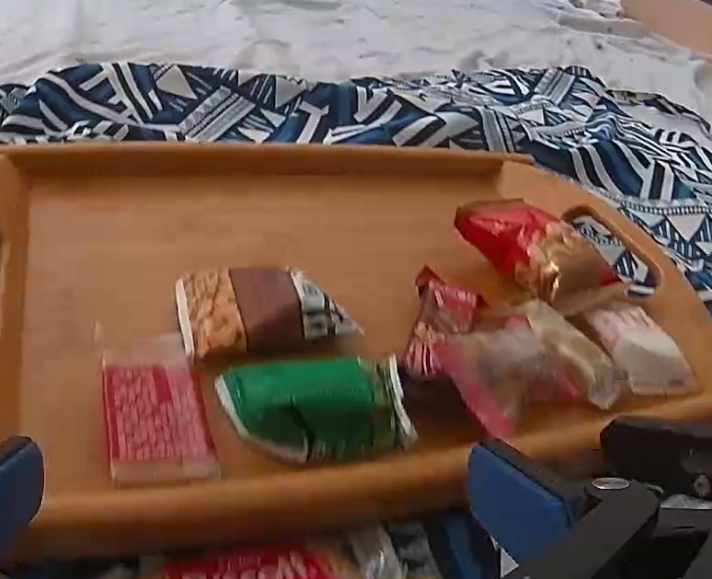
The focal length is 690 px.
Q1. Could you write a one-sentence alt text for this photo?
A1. Assorted snack packets lie on a wooden tray set on patterned fabric, with blue-tipped gripper fingers at the bottom edge.

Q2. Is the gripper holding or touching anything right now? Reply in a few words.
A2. Nothing that can be seen

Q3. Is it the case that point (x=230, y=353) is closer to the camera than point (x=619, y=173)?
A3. Yes

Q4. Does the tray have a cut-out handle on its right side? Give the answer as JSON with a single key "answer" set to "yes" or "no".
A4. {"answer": "yes"}

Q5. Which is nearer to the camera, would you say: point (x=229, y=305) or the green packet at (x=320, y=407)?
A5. Should be the green packet at (x=320, y=407).

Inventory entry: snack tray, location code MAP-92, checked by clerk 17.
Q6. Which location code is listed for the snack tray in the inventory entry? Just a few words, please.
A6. MAP-92

